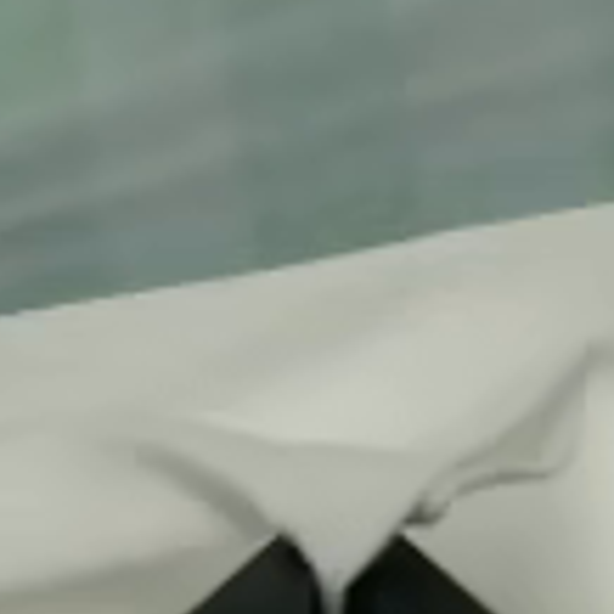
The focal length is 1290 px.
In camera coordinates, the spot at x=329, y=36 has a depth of 267 mm.
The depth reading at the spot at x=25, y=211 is 305 mm.
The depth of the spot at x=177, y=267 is 283 mm.
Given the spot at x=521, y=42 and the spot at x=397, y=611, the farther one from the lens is the spot at x=521, y=42.
